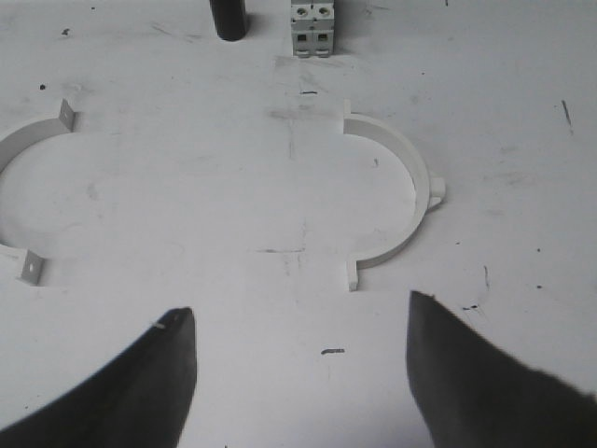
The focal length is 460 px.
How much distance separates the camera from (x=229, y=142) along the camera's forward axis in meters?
0.377

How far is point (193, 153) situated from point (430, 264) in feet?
0.666

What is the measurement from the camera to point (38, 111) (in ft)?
1.295

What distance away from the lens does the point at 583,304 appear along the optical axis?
12.38 inches

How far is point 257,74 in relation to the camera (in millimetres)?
405

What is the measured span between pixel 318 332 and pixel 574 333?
0.169 meters

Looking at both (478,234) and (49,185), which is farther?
(49,185)

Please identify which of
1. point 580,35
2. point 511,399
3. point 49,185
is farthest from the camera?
point 580,35

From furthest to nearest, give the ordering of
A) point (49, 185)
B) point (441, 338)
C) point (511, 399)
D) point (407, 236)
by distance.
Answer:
point (49, 185), point (407, 236), point (441, 338), point (511, 399)

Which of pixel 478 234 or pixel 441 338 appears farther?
pixel 478 234

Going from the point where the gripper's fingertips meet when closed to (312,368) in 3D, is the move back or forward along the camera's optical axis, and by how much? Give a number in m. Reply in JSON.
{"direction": "forward", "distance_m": 0.186}

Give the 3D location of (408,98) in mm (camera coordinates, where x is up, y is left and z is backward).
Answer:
(97, -95, -389)

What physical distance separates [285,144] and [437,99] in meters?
0.133

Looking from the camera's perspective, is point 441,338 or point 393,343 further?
point 393,343

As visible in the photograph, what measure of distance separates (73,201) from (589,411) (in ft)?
1.192

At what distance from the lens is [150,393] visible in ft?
0.281

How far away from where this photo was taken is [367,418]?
0.289 metres

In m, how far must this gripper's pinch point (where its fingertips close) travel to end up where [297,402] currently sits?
0.199

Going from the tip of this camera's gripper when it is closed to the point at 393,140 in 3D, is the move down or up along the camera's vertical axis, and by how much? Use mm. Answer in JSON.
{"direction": "up", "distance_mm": 88}

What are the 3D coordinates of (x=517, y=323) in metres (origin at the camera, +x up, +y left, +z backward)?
(-0.074, -0.148, -0.310)

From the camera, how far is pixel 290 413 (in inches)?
11.49

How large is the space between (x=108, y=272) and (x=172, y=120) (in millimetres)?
135

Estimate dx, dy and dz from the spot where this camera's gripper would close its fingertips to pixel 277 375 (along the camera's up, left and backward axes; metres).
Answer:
(-0.074, 0.015, -0.185)

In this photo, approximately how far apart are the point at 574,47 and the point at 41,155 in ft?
1.517

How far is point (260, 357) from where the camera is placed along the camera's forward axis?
0.306 meters

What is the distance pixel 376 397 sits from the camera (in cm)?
29.4

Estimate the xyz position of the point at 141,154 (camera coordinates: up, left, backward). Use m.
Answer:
(0.048, 0.125, -0.374)
